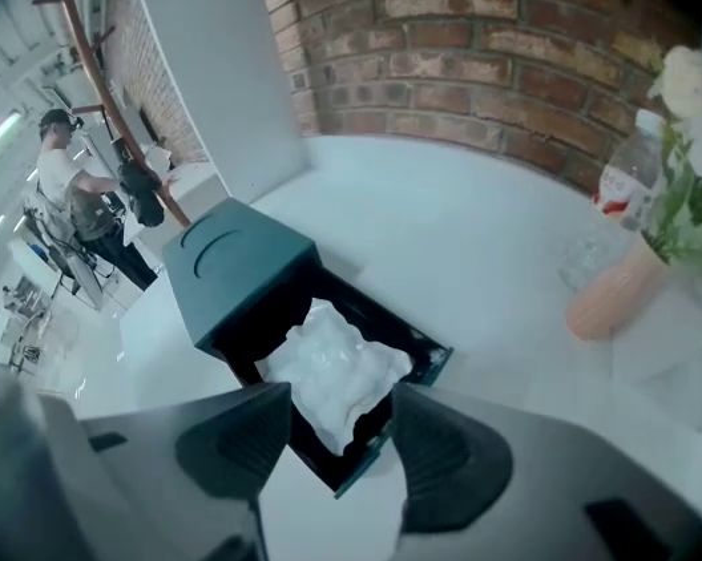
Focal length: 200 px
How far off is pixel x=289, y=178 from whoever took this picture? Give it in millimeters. 471 mm
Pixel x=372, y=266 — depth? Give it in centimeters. 26.4 cm
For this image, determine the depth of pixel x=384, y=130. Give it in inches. 15.6 in
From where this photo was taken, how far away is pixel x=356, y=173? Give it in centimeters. 42.8 cm
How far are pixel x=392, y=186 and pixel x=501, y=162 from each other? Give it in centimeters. 20.0 cm
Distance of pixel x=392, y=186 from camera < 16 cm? No
